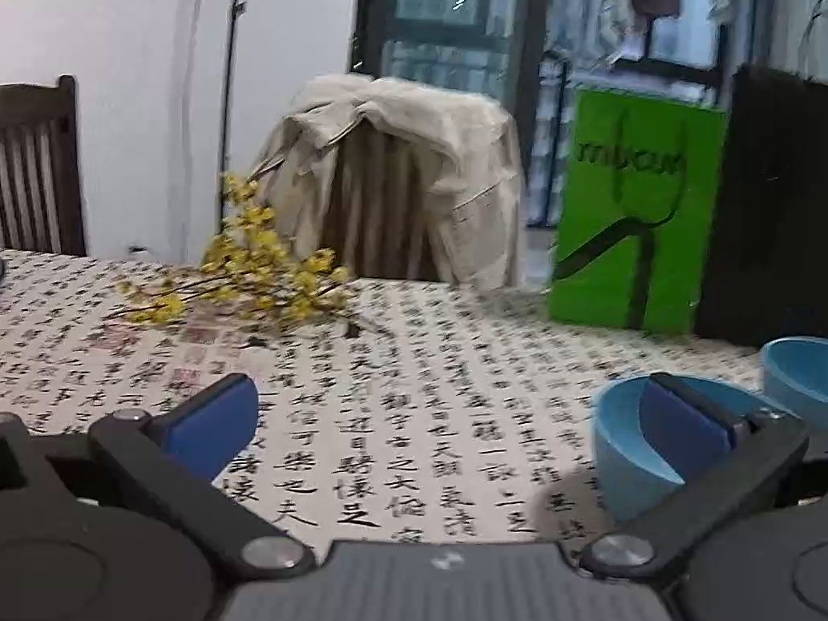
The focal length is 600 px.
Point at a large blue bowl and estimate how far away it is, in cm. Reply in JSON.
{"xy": [636, 476], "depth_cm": 30.3}
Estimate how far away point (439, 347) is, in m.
0.609
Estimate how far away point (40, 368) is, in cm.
43.0
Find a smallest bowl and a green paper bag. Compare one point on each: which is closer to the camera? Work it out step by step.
Smallest bowl: pixel (818, 364), depth ≈ 49.4 cm
Green paper bag: pixel (645, 158), depth ≈ 65.4 cm
Comparison: 49.4 < 65.4
Closer: smallest bowl
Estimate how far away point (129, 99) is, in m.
1.497
